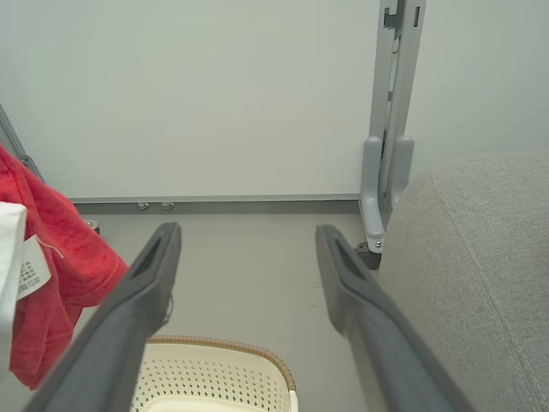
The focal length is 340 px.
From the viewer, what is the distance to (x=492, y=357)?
29.8cm

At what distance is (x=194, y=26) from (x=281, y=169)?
0.385 meters

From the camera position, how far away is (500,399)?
0.277m

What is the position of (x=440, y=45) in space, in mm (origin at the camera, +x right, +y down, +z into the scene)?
(320, -311, 689)

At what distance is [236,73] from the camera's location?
0.745m

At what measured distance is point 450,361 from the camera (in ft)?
1.095

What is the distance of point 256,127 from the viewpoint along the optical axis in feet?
2.674

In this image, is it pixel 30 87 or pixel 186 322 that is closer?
pixel 186 322

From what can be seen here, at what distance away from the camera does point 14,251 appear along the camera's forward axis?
151 mm

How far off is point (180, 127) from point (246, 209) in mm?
314

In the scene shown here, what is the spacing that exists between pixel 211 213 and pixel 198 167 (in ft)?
0.560

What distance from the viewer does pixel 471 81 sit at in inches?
28.47

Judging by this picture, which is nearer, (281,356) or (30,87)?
(281,356)

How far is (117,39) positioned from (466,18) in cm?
70.7

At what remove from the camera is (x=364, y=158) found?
833 mm

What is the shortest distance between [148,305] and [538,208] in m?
0.433

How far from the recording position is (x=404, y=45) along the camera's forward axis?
2.281 ft

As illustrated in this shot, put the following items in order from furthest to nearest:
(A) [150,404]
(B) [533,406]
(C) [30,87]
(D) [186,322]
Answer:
(C) [30,87], (D) [186,322], (A) [150,404], (B) [533,406]

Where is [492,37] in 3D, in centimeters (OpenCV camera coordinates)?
(41.0, -31.8, 67.3)

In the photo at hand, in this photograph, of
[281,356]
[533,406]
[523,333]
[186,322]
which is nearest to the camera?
[533,406]

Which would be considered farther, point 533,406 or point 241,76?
point 241,76

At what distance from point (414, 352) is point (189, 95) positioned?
31.47 inches

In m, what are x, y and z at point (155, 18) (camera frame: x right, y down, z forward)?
(-0.251, -0.397, 0.684)
